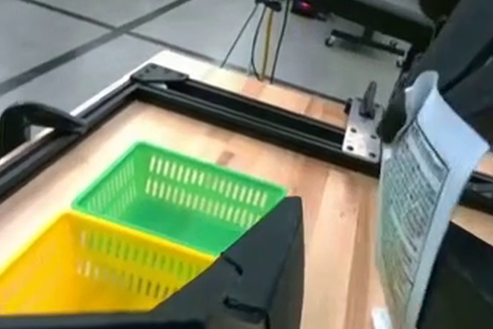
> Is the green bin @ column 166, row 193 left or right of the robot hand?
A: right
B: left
B
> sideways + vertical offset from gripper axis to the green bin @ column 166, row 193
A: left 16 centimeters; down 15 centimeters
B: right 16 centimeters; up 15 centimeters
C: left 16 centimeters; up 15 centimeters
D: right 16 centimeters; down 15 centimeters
A
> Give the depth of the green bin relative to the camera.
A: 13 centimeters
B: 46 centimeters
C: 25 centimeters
B
